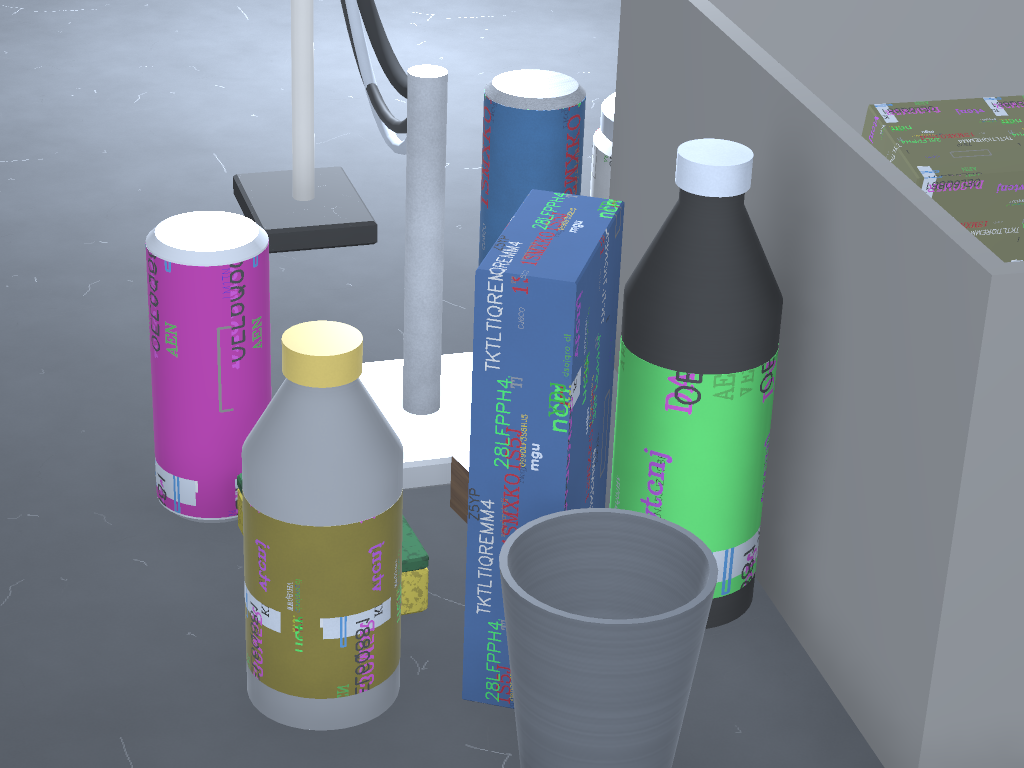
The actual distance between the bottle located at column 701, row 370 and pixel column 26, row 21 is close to 90.7 cm.
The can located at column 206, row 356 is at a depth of 94.3 cm.
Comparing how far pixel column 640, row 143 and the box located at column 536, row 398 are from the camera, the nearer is the box located at column 536, row 398.
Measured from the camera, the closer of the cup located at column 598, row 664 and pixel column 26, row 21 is the cup located at column 598, row 664.
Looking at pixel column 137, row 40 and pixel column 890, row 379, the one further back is pixel column 137, row 40.
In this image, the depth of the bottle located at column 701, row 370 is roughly 86.6 cm.
